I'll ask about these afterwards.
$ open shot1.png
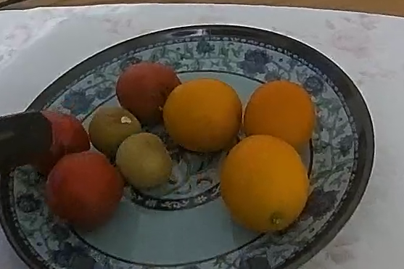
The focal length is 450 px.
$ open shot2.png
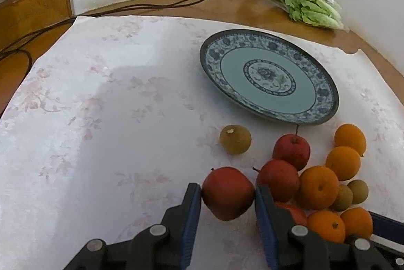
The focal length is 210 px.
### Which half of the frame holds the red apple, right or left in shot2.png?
right

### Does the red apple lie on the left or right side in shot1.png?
left

